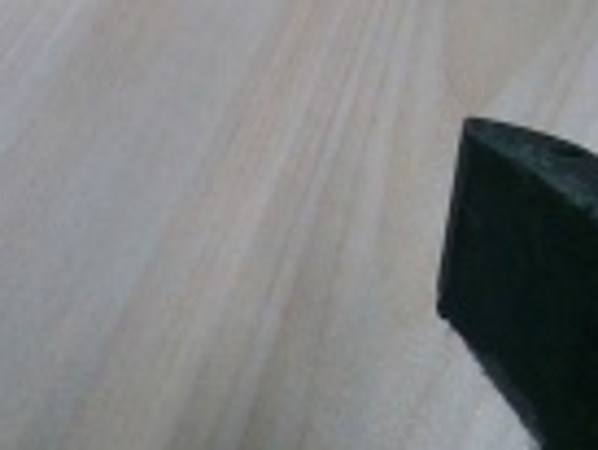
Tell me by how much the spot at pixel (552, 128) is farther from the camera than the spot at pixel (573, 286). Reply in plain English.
The distance from the camera to the spot at pixel (552, 128) exceeds that to the spot at pixel (573, 286) by 8.7 centimeters.
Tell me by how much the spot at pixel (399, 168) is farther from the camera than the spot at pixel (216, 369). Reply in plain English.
The distance from the camera to the spot at pixel (399, 168) exceeds that to the spot at pixel (216, 369) by 2.2 centimeters.
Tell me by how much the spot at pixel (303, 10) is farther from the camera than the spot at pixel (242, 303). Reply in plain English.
The distance from the camera to the spot at pixel (303, 10) exceeds that to the spot at pixel (242, 303) by 2.9 centimeters.
